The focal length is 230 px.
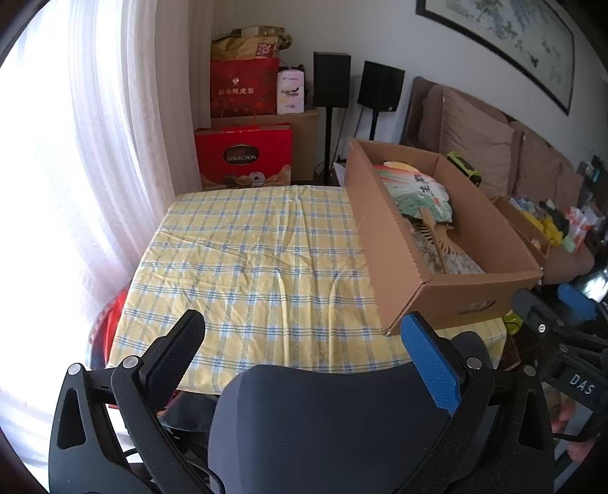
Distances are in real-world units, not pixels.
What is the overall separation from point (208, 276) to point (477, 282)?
0.342 metres

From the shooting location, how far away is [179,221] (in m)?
0.412

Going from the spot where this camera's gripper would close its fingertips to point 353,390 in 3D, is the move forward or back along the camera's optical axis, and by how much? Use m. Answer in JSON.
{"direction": "forward", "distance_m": 0.049}

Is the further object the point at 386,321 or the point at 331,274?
the point at 331,274

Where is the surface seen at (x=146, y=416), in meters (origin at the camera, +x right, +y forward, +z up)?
(-0.042, 0.039, -0.046)

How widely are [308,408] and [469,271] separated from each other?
34.2 centimetres

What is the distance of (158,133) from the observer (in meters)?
0.358

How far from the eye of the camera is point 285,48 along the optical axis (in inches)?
26.75

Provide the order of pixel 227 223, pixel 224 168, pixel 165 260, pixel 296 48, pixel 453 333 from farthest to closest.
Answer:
1. pixel 296 48
2. pixel 224 168
3. pixel 227 223
4. pixel 165 260
5. pixel 453 333

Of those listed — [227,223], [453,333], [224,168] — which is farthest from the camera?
[224,168]

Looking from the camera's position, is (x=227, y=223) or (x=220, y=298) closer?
(x=220, y=298)

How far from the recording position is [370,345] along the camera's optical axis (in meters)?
0.254

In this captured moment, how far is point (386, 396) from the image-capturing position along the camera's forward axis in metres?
0.172

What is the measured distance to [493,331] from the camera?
0.255m

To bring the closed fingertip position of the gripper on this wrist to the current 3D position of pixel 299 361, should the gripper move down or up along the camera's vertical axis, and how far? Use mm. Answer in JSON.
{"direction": "down", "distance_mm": 94}

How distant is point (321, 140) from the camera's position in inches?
41.95

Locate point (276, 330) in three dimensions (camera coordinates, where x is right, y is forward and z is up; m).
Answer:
(-0.031, 0.266, -0.101)

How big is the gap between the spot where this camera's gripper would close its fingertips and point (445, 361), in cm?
8.4

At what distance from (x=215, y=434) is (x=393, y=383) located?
6.91 inches

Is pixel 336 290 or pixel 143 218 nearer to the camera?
pixel 336 290

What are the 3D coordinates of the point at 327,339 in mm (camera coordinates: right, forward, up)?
(30, 258, -111)

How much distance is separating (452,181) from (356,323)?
39.2 centimetres

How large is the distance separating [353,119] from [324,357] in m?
1.128

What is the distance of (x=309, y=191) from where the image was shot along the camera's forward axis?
49.1 centimetres

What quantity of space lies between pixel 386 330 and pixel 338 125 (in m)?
1.069

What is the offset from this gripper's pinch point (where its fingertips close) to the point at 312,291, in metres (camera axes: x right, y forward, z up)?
(0.014, 0.178, -0.027)

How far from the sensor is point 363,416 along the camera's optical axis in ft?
0.519
